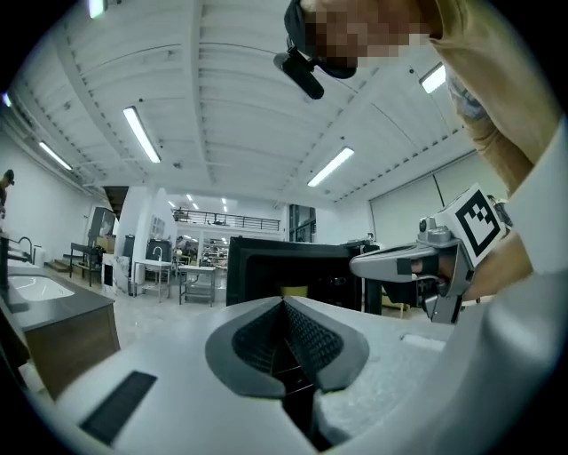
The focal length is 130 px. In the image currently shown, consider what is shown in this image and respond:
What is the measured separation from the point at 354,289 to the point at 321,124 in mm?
2415

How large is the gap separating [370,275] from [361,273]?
12 millimetres

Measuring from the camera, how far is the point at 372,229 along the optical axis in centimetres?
288.1

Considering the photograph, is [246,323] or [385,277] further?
[385,277]

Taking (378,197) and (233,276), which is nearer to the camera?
(233,276)

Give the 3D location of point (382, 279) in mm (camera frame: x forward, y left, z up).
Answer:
(128, -114, -59)

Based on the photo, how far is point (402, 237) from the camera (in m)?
2.26

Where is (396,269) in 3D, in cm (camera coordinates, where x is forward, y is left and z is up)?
(11.5, -12.2, -4.5)

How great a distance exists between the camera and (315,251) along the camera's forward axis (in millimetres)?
314

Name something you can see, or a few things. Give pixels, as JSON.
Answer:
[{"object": "fridge", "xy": [285, 262]}, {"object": "sink", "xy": [41, 288]}]

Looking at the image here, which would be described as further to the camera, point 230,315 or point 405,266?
point 405,266

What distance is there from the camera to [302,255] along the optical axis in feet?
0.97

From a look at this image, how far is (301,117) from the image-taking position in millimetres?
1738

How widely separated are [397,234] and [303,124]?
284.5 centimetres

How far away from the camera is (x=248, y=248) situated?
0.26 m

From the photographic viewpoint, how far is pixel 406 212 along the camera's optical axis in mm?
2211

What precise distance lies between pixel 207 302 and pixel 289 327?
2.80m

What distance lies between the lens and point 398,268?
0.372 ft
